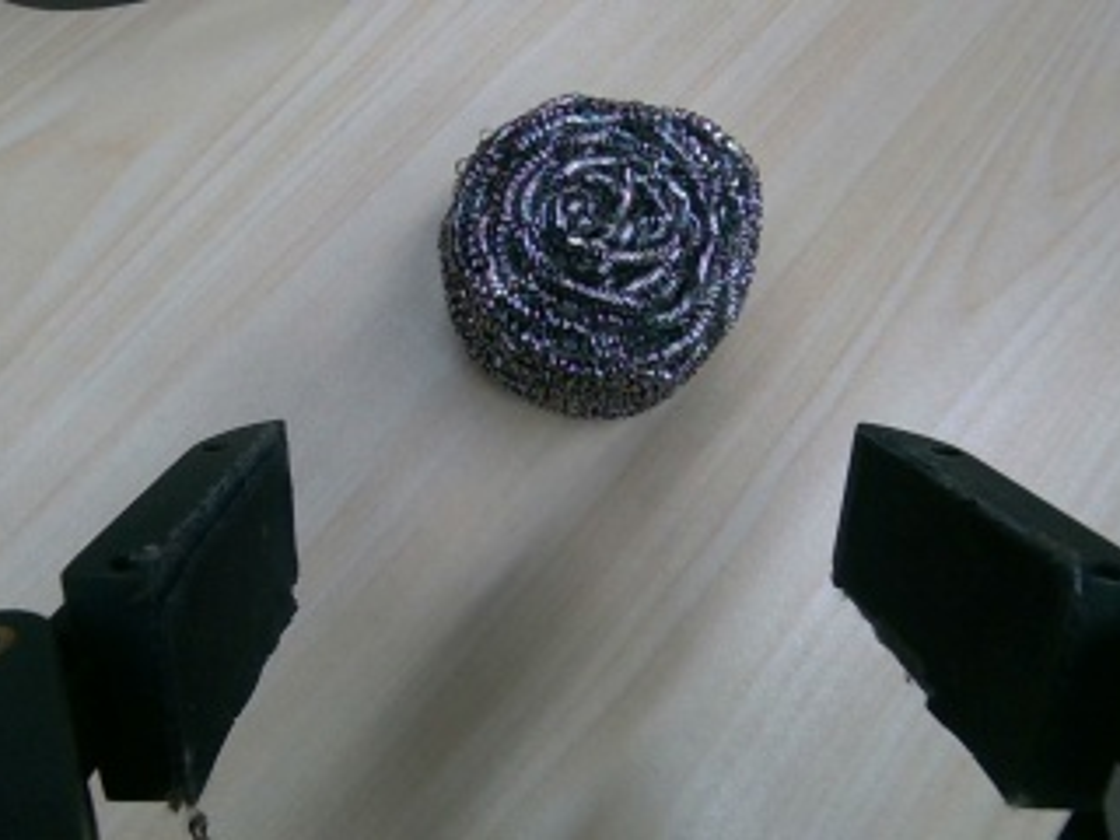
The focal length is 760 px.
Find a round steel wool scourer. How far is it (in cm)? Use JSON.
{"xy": [607, 215], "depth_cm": 12.8}
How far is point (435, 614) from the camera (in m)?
0.150
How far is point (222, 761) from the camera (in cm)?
14.3
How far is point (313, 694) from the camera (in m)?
0.146
